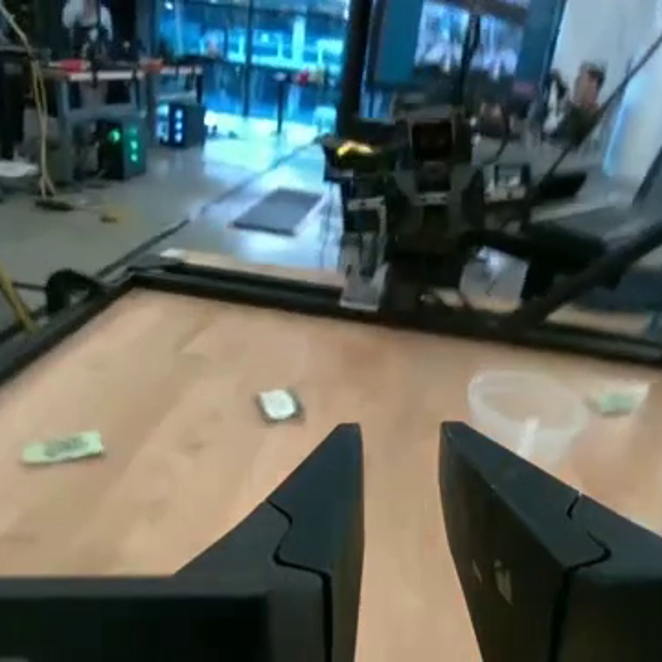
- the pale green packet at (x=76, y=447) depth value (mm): 479
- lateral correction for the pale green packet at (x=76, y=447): left
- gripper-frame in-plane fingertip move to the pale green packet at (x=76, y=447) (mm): 225 to the left, 192 down
